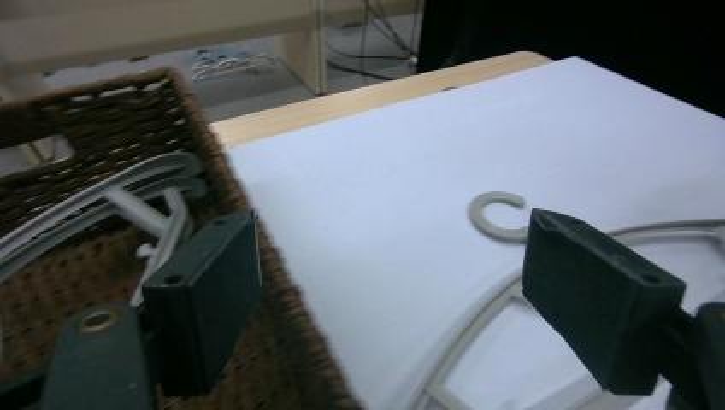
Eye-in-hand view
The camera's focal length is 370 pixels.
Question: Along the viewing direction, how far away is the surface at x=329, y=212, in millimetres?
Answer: Depth: 346 millimetres.

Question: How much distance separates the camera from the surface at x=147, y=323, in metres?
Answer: Maybe 0.066 metres.

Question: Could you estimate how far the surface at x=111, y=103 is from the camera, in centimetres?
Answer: About 27.3 centimetres from the camera.

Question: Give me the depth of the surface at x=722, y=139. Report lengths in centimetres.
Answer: It's 46.1 centimetres away.

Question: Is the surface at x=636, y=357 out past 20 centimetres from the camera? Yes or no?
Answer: no

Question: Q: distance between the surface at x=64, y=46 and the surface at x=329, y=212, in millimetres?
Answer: I'd say 1431 millimetres.

